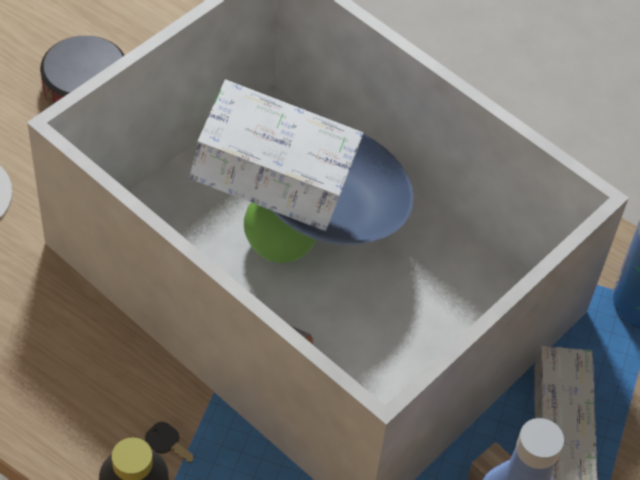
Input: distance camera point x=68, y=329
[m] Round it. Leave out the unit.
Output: 1.3
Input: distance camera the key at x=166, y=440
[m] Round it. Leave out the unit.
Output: 1.3
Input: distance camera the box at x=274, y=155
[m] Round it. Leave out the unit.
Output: 1.2
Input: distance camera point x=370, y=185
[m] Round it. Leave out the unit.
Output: 1.4
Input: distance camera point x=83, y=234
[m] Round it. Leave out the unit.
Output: 1.3
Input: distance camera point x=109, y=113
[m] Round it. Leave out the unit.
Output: 1.3
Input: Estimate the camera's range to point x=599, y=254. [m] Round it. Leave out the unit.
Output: 1.3
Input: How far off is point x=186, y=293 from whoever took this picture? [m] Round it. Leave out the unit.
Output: 1.2
